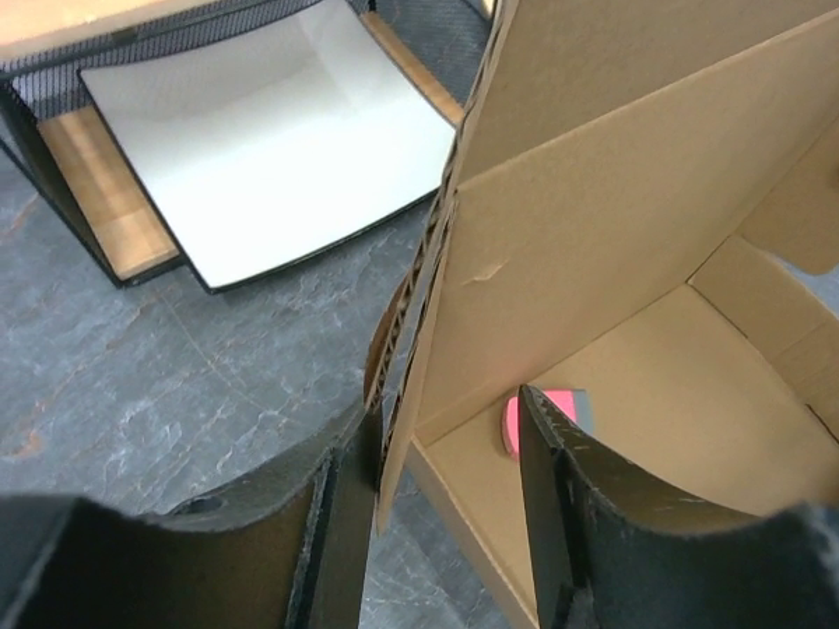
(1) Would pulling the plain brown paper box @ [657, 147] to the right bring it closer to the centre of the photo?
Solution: No
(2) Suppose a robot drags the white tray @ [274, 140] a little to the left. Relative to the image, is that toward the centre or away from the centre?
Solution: Away from the centre
